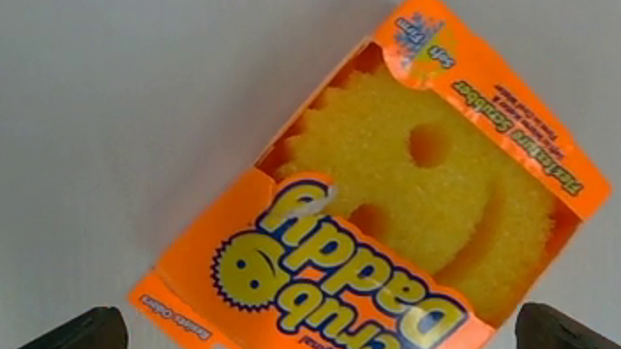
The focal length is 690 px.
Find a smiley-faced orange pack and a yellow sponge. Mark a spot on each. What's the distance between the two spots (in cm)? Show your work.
Smiley-faced orange pack: pixel (359, 265), depth: about 23.2 cm
Yellow sponge: pixel (424, 182), depth: about 24.0 cm
Offset across the image: about 3.7 cm
Depth offset = 24.0 - 23.2 = 0.8 cm
Total distance = sqrt(offset across the image^2 + depth offset^2) = sqrt(3.7^2 + 0.8^2) = 3.8 cm
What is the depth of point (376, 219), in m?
0.24
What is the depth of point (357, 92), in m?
0.23
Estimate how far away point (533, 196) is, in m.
0.25
